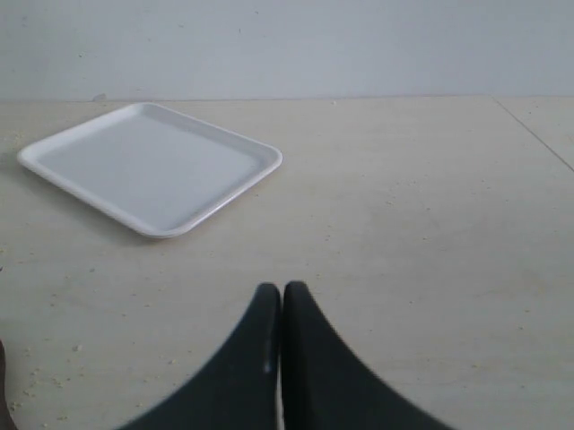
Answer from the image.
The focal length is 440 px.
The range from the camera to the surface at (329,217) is 43.9 cm.
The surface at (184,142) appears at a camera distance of 55.3 cm.
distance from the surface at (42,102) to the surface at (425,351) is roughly 61.3 cm
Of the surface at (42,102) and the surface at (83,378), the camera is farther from the surface at (42,102).
